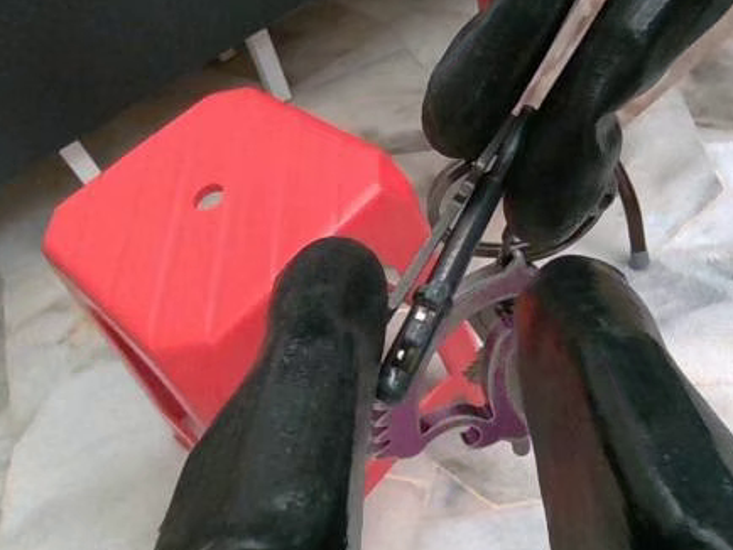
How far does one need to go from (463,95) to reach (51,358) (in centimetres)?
118.8

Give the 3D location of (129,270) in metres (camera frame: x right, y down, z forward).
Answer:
(-0.200, -0.003, 0.590)

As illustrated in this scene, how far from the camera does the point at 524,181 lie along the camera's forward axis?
0.356 feet

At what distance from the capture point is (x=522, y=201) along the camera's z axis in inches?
4.35

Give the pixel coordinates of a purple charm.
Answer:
(446, 425)

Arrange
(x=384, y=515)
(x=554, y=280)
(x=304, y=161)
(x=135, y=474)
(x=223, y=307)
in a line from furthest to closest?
1. (x=135, y=474)
2. (x=384, y=515)
3. (x=304, y=161)
4. (x=223, y=307)
5. (x=554, y=280)

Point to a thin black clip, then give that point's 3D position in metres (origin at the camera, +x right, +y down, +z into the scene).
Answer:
(458,240), at (0.014, -0.005, 0.107)

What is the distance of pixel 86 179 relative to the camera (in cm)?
124.2

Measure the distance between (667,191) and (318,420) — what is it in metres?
1.116

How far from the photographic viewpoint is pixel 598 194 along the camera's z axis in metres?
0.117

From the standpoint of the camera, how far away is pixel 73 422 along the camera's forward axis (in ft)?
3.488

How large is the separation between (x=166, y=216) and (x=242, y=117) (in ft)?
0.447

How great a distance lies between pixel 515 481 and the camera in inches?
33.12

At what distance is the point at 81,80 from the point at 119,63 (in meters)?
0.061

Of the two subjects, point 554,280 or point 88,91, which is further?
point 88,91

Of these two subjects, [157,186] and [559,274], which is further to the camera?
[157,186]

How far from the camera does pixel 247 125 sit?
2.222 ft

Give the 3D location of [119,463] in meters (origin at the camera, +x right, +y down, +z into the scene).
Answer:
(-0.353, 0.269, 0.999)

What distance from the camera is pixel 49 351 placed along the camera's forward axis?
1166mm
